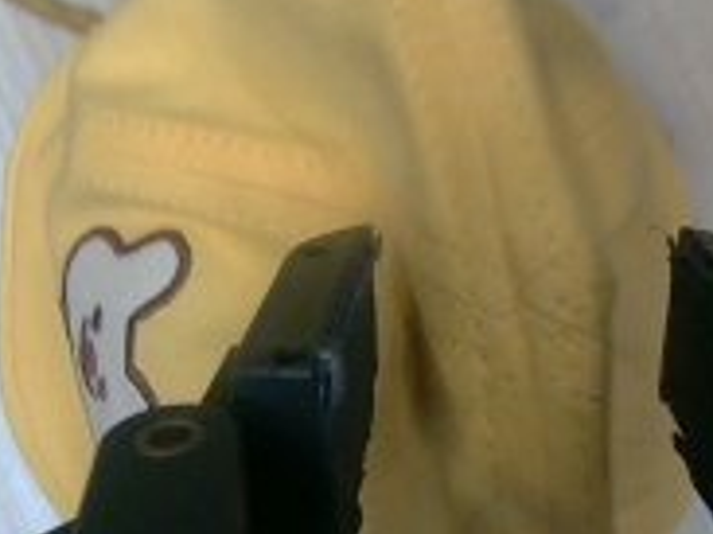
### Distance of pixel (x=290, y=282) from the lens? I need it in centimeters.
8.9 centimeters

### Taking depth into account, what's the distance between pixel (x=146, y=457) and pixel (x=290, y=282)? I need it in centimeters.
2.7 centimeters

### Camera distance of pixel (x=146, y=457)? I need it in centimeters.
6.8 centimeters

### i need the depth for pixel (x=9, y=430)
I need it in centimeters.
22.2 centimeters

### Tell me which of pixel (x=695, y=376) and pixel (x=13, y=391) sits nearer to the lens.
pixel (x=695, y=376)

### please estimate depth for pixel (x=555, y=368)
I need it in centimeters.
8.7 centimeters

### Check whether the distance from the camera to pixel (x=535, y=465) exceeds 13 centimeters.
no

